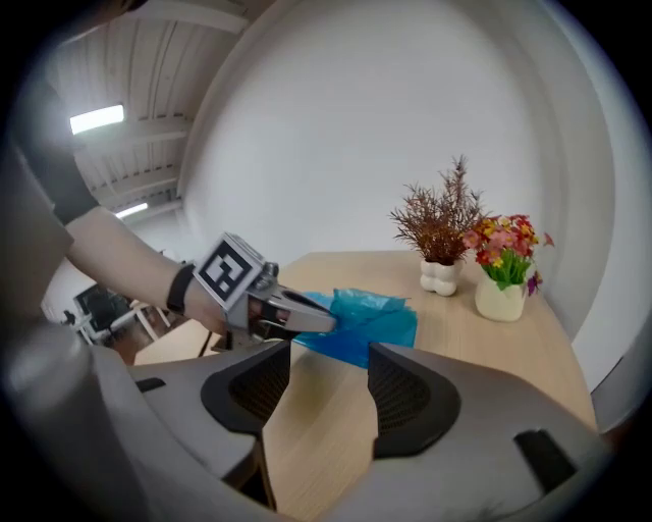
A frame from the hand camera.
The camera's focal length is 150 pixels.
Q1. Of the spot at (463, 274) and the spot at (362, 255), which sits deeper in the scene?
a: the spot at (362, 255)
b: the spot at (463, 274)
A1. a

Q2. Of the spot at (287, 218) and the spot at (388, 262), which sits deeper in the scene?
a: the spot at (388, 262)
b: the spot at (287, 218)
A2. b

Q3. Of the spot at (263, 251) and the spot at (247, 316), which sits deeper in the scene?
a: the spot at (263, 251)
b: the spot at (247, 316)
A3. a

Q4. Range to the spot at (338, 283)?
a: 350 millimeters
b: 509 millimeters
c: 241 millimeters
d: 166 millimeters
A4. b

